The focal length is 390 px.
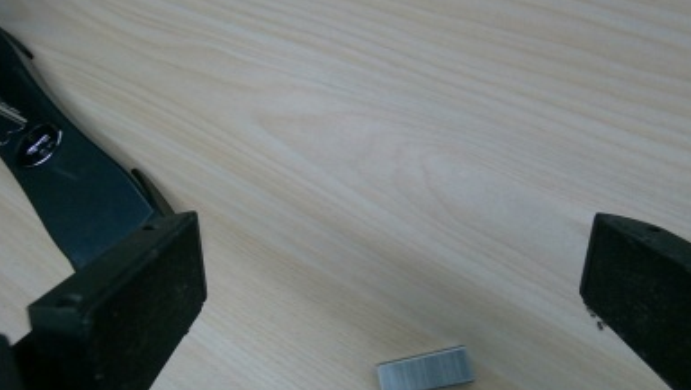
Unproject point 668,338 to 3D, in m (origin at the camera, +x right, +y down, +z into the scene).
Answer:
(0.058, 0.026, 0.068)

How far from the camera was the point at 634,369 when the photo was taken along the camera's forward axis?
0.136 metres

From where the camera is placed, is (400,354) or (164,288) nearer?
(164,288)

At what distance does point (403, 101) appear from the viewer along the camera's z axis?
19.2 cm

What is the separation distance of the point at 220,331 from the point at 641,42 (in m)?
0.233

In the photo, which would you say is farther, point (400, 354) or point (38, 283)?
point (38, 283)

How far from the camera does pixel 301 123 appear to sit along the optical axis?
0.199 m

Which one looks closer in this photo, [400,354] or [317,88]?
[400,354]

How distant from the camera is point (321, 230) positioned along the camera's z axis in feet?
0.581

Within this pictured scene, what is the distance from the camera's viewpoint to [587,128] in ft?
0.556

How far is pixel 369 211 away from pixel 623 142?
11.4 cm

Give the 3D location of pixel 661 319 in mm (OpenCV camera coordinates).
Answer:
(58, 23, 69)

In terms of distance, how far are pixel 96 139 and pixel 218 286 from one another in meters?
0.118

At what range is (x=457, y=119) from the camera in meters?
0.183

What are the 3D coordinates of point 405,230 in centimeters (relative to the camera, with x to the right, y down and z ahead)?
(2.6, 1.6, 17.0)

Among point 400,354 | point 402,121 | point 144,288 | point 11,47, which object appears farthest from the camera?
point 11,47

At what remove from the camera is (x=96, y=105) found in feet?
0.759

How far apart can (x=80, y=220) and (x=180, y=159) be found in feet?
0.177

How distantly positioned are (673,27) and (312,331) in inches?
8.49

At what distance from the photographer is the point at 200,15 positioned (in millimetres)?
240

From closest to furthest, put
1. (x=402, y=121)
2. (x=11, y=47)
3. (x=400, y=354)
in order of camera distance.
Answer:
(x=400, y=354) → (x=402, y=121) → (x=11, y=47)

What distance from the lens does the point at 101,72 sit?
0.787 feet

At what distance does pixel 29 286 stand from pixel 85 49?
14.7 cm
